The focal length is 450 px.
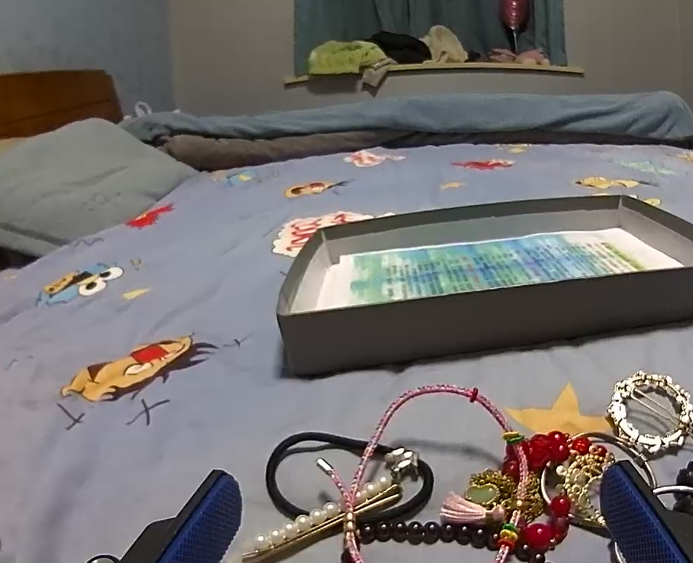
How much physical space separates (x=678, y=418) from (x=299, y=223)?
0.468 metres

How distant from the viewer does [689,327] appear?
0.658 feet

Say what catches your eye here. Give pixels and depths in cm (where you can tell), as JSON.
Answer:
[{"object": "folded blanket", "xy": [422, 120], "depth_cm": 121.2}, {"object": "black hair tie", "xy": [304, 471]}, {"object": "pearl hairpin", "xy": [304, 526], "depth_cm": 13.9}, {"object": "rhinestone ring clip", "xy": [649, 409]}, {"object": "pink cord bracelet", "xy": [422, 492]}, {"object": "grey box", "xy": [507, 309], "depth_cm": 21.3}]

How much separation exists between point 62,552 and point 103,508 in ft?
0.094

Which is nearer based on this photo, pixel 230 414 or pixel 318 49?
pixel 230 414

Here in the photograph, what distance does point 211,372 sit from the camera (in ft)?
0.773

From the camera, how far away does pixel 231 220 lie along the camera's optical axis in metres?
0.629

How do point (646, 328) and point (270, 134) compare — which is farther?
point (270, 134)

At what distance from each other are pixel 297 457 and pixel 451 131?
1.191 metres

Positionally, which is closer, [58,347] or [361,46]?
[58,347]

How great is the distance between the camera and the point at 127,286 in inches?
16.89

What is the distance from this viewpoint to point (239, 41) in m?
2.189

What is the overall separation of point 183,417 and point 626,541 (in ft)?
0.623

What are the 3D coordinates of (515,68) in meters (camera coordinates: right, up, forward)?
(0.856, 1.196, 2.122)

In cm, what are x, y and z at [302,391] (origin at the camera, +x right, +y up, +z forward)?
(-2.3, -5.3, 21.5)

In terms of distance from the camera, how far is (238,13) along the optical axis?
83.51 inches

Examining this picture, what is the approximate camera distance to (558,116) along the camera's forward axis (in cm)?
114.0

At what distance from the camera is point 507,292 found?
8.23 inches
